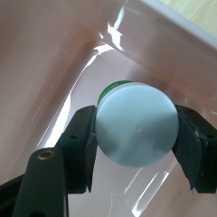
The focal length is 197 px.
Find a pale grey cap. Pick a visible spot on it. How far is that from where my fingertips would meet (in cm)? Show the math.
Where the fingertips would meet: pixel (132, 121), depth ≈ 11.4 cm
Pale grey cap: pixel (135, 125), depth ≈ 8.3 cm
Ahead = object depth - fingertip depth = 8.3 - 11.4 = -3.1 cm
Right of the fingertips ≈ -0.1 cm
Down from the fingertips ≈ 0.0 cm
Distance = sqrt(ahead^2 + right^2 + down^2) = sqrt((-3.1)^2 + (-0.1)^2 + 0.0^2) = 3.1 cm
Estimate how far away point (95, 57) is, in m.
0.195
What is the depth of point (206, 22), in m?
0.188
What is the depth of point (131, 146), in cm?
8.4
